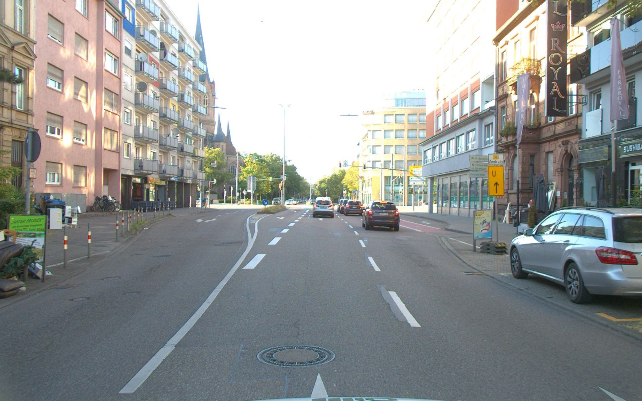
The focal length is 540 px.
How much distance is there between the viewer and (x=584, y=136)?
89.7ft

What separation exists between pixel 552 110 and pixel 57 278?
23.9 metres

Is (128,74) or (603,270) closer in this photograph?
(603,270)

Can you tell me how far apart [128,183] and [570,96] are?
119 feet

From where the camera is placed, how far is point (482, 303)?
8547 millimetres

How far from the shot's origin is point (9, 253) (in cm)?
956

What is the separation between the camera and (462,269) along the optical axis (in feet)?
43.0

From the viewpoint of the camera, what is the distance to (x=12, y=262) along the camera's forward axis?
371 inches

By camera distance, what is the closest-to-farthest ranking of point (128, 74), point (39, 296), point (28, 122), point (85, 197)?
point (39, 296) < point (28, 122) < point (85, 197) < point (128, 74)

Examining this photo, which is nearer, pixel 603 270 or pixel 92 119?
pixel 603 270

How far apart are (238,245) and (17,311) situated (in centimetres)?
992

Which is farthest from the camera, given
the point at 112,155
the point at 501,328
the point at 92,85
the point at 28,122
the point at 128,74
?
the point at 128,74

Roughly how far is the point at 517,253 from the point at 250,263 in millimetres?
6122

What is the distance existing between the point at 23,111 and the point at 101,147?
33.3 ft

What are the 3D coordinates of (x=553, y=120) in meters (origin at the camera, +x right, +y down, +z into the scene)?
(12.95, -4.17, 30.74)

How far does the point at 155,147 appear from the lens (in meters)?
54.6

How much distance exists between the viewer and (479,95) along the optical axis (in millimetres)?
44312

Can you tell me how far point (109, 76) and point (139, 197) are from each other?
1561 cm

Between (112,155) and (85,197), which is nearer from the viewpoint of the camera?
(85,197)

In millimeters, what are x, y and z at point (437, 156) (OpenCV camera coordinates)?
(11927, -4178, 57751)

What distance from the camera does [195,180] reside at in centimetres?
7077

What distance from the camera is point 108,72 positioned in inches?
1631

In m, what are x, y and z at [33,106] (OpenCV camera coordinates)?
(-16.70, -4.94, 30.81)
